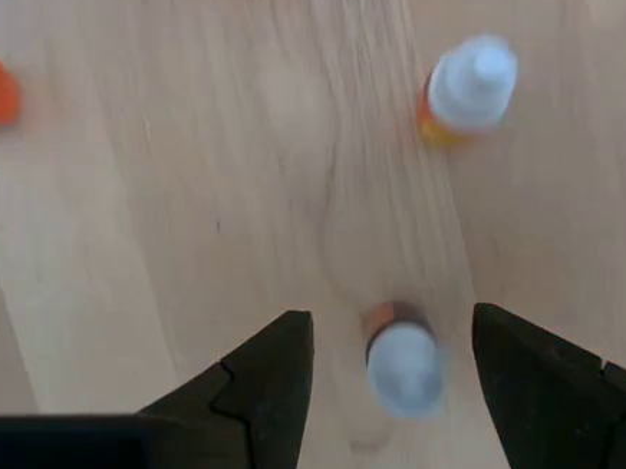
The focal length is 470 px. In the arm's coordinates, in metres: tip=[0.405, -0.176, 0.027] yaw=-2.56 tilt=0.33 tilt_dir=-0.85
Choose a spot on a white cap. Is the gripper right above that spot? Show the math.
White cap: at (402, 356)
Where the gripper would land: (394, 321)
Error right in the image: about 0.001 m
Error up in the image: about -0.006 m
Image right, in the arm's axes = (cos(yaw), sin(yaw)) = (cos(-2.56), sin(-2.56)) = (-0.836, -0.549)
Image up, in the arm's axes = (-sin(yaw), cos(yaw)) = (0.549, -0.836)
Move = error right * image right + error up * image up = 0.001 * (-0.836, -0.549) + (-0.006) * (0.549, -0.836) = (-0.004, 0.004) m
New position = tip + move = (0.405, -0.176) + (-0.004, 0.004) = (0.401, -0.172) m
Distance to move = sqrt((-0.004)^2 + 0.004^2) = 0.006 m
Lined up (within 0.02 m)? 0.006 < 0.02, so yes
